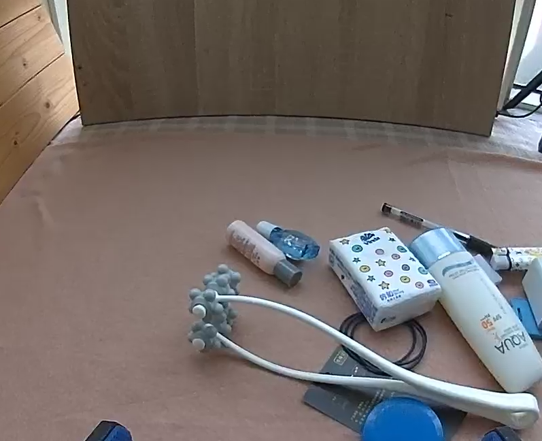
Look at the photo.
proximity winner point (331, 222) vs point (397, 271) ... point (397, 271)
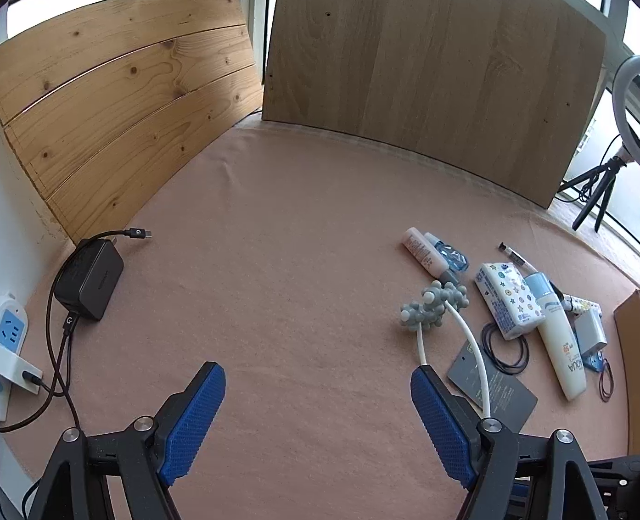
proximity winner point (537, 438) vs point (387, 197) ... point (537, 438)
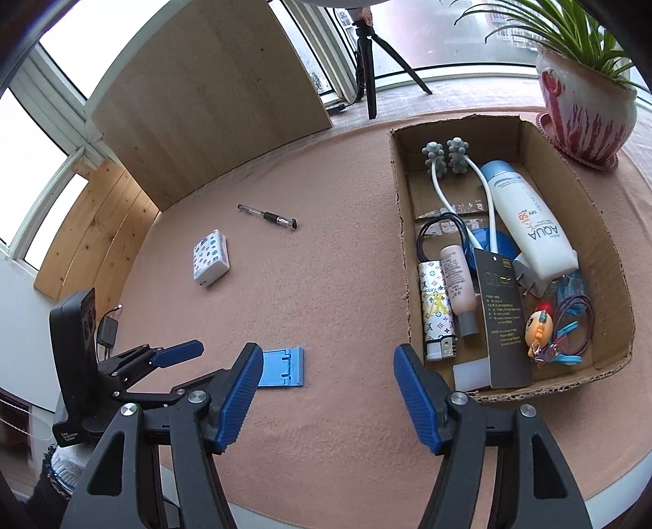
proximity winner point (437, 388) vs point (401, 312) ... point (437, 388)
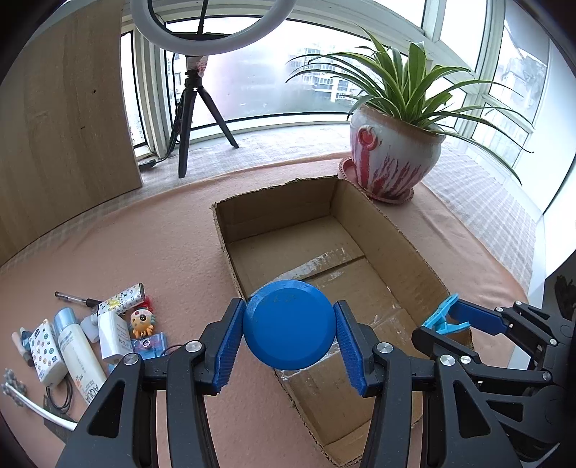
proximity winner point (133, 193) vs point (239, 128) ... point (133, 193)
